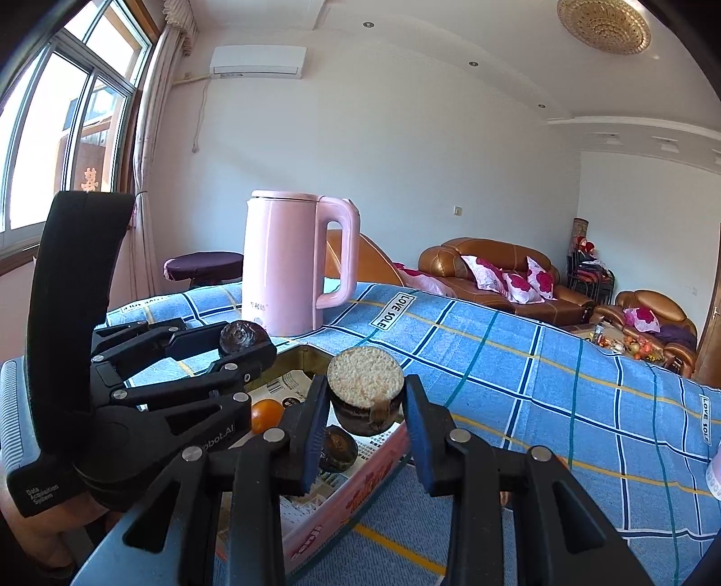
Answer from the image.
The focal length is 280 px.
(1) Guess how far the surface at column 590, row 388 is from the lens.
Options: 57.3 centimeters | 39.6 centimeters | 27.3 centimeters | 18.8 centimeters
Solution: 27.3 centimeters
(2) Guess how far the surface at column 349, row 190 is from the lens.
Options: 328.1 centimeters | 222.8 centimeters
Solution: 222.8 centimeters
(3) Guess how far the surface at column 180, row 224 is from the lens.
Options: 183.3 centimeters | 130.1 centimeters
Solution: 183.3 centimeters
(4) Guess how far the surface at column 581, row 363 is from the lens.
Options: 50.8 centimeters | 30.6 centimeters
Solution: 30.6 centimeters
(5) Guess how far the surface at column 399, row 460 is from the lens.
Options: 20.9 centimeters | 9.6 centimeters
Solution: 20.9 centimeters
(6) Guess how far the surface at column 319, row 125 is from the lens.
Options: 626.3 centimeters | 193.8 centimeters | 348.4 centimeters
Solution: 193.8 centimeters
